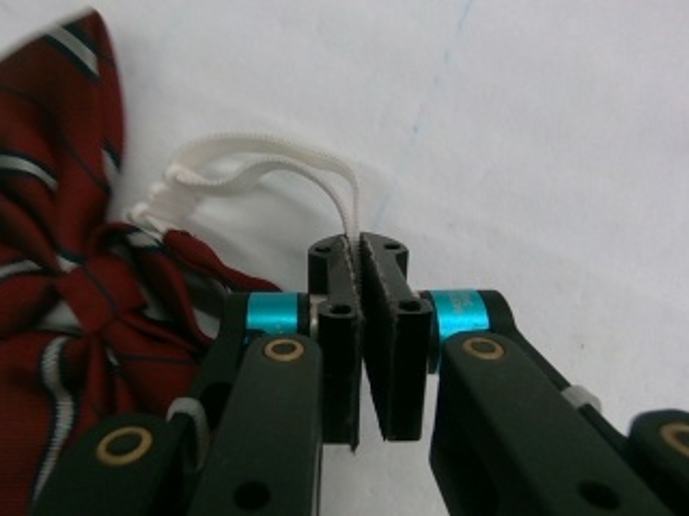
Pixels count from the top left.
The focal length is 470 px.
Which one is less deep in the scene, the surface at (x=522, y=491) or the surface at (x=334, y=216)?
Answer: the surface at (x=522, y=491)
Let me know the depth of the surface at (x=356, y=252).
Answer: 10.4 cm
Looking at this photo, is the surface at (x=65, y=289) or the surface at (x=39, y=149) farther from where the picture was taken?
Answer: the surface at (x=39, y=149)
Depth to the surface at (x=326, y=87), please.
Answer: 12.8 cm
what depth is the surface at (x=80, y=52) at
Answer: 11.6 cm
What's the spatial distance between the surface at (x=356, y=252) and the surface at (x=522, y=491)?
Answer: 6.1 cm
